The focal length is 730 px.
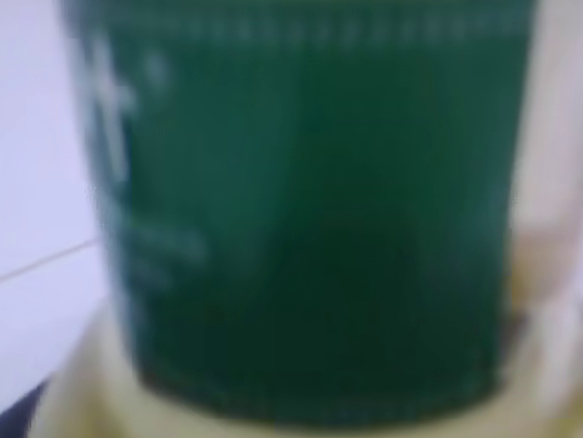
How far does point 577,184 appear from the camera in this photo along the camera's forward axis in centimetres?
37.1

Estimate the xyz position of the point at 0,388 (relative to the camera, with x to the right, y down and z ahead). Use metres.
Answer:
(-0.100, 0.058, 0.262)

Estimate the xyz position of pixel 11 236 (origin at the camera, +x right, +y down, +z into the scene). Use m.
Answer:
(-0.130, 0.008, 0.347)

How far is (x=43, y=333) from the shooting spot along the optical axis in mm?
286

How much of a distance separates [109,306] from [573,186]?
234 millimetres

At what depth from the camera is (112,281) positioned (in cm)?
33.0

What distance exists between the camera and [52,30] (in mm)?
640

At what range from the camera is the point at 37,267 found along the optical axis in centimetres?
32.5

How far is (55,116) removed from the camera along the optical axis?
1.549 feet

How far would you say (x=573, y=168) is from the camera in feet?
1.23

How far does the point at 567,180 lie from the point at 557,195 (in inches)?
0.50

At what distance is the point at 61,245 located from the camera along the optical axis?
339 millimetres

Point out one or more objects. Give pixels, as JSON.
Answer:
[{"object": "bottle", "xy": [322, 221]}]
